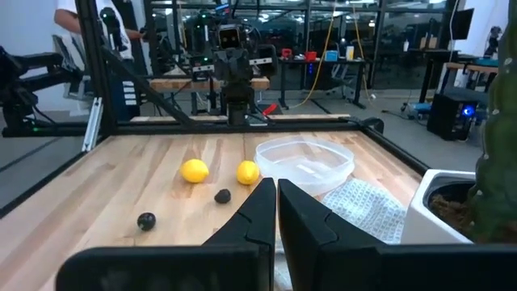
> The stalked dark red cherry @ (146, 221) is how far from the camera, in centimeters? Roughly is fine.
The stalked dark red cherry @ (146, 221) sits about 36 cm away.
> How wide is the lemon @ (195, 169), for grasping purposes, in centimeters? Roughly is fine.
Maybe 5 cm.
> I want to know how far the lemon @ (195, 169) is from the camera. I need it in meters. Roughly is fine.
The depth is 0.48 m.
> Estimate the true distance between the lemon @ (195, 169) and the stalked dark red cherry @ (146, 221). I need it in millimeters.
Roughly 137 mm.
